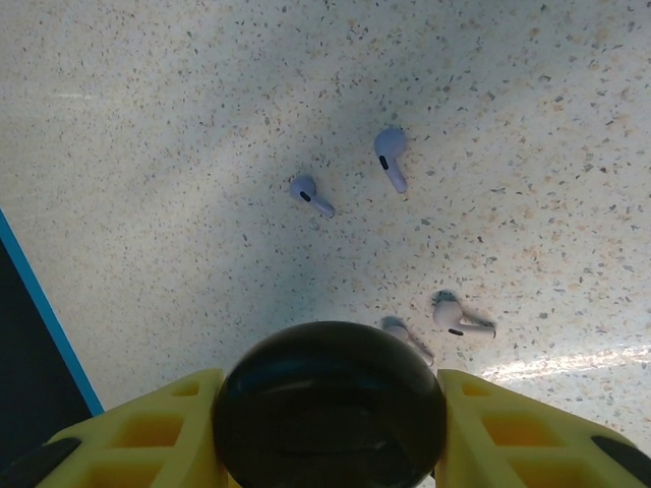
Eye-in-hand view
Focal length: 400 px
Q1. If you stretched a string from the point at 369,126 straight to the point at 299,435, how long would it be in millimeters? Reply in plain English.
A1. Estimated: 176 millimeters.

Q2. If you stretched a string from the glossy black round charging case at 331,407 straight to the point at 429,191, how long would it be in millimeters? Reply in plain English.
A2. Estimated: 157 millimeters.

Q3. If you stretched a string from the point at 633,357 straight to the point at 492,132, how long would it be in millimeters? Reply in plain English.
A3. Estimated: 121 millimeters.

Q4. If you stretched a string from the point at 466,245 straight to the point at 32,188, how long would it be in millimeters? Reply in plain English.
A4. Estimated: 487 millimeters.

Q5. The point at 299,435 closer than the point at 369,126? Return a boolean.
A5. True

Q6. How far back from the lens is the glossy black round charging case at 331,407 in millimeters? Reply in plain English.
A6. The depth is 73 millimeters.

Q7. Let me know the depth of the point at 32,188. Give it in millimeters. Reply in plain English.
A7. 455 millimeters from the camera.

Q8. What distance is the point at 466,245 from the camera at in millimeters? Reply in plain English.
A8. 206 millimeters.

